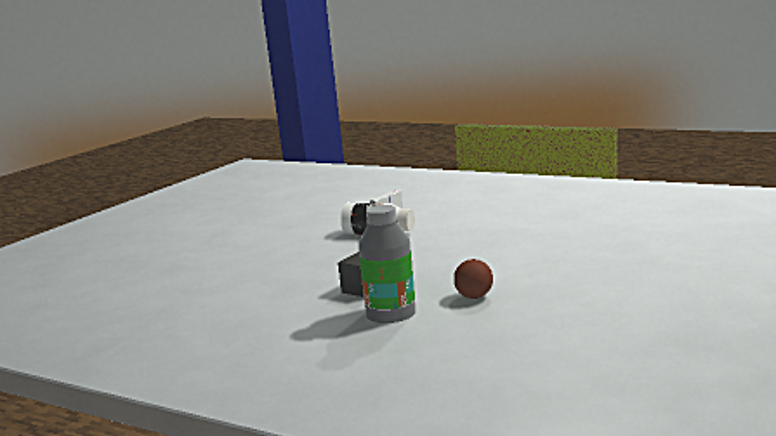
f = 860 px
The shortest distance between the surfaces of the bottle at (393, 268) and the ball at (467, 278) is 5 centimetres.
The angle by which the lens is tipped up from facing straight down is 73°.
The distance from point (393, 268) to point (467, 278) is 9 centimetres.
